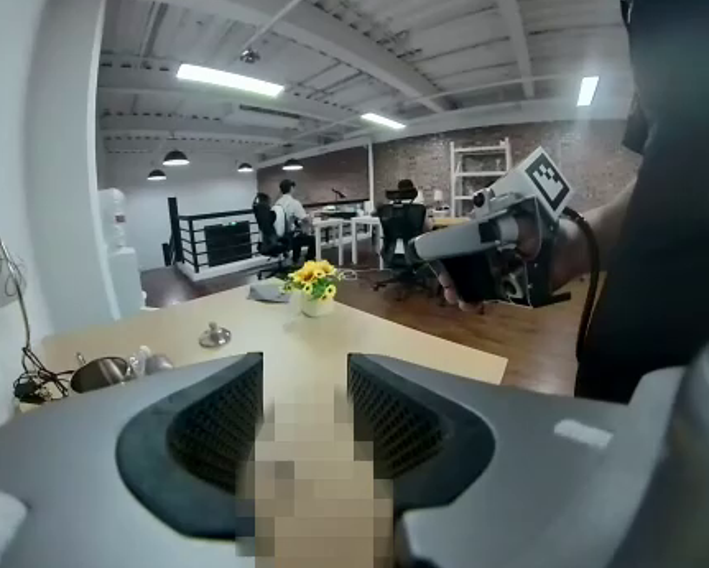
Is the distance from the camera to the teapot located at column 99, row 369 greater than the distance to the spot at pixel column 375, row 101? No.
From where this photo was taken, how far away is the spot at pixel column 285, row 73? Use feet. 8.6 ft.
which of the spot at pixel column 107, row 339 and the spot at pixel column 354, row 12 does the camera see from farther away The spot at pixel column 354, row 12.
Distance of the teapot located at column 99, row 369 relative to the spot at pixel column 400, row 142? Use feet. 18.1 ft.
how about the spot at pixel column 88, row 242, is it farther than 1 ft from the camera Yes.
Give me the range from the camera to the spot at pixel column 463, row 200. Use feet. 14.6 ft.
